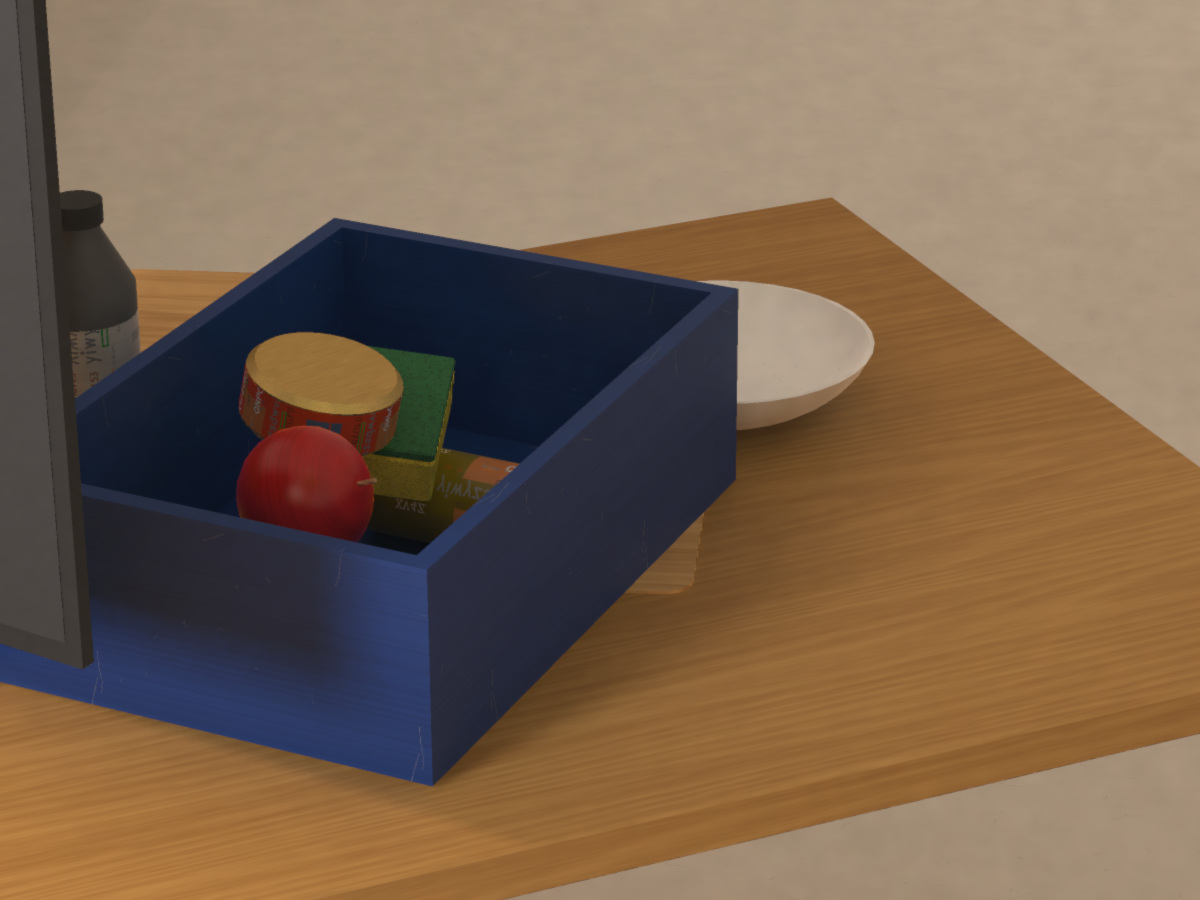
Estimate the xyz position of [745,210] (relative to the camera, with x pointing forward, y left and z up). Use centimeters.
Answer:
(450.3, -18.2, 30.0)

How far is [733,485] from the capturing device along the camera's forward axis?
2.076m

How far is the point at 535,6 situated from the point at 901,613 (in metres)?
3.390

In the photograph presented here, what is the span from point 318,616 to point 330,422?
0.163m

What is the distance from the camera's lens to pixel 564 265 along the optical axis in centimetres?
205.8

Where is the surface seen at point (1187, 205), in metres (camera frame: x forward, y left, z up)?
(4.513, -0.738, 0.307)

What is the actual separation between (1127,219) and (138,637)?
283.0 centimetres

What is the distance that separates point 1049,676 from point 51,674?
517 mm

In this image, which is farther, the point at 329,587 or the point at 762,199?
the point at 762,199

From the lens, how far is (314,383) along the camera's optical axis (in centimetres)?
190.1

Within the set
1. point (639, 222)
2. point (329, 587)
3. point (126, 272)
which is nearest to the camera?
point (329, 587)

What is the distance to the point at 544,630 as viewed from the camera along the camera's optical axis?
1860 millimetres

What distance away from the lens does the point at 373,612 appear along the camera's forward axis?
1740 mm

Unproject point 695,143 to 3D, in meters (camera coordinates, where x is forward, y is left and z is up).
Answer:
(4.719, -0.125, 0.403)

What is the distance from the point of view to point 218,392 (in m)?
2.012

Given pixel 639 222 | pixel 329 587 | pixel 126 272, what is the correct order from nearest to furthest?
1. pixel 329 587
2. pixel 126 272
3. pixel 639 222

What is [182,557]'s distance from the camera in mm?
1778

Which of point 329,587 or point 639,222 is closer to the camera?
point 329,587

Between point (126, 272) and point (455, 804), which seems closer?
point (455, 804)

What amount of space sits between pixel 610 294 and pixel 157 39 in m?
3.159

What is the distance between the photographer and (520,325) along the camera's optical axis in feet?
6.843

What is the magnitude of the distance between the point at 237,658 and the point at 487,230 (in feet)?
8.804

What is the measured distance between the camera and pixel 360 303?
2129mm
